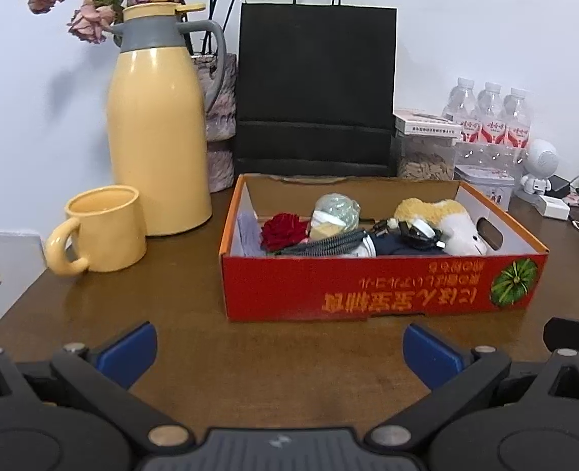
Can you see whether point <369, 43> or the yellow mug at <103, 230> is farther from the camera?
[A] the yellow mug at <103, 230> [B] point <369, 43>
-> B
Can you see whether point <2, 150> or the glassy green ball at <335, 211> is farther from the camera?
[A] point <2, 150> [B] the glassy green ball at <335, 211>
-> A
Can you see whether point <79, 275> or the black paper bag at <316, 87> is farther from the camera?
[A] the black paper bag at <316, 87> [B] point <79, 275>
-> A
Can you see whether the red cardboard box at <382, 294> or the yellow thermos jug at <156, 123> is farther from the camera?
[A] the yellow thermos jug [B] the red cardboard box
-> A
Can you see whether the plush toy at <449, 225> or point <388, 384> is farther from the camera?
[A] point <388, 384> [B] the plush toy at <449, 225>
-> B
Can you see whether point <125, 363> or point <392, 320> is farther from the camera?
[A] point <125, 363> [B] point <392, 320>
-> B
